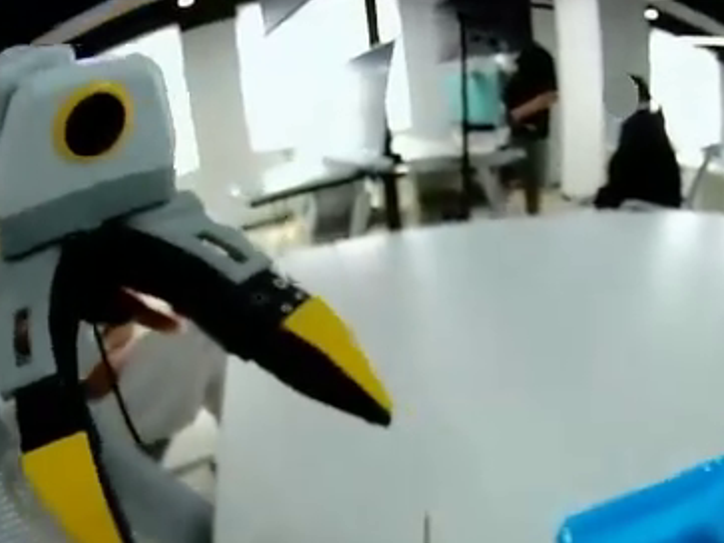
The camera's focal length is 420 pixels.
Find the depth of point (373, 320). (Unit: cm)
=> 45 centimeters.
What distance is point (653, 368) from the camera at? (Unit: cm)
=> 30 centimeters.
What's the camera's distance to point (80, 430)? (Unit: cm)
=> 10 centimeters.
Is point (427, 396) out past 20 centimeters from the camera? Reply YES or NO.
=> YES.
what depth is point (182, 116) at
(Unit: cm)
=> 374 centimeters.
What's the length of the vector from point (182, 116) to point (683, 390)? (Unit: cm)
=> 437 centimeters.
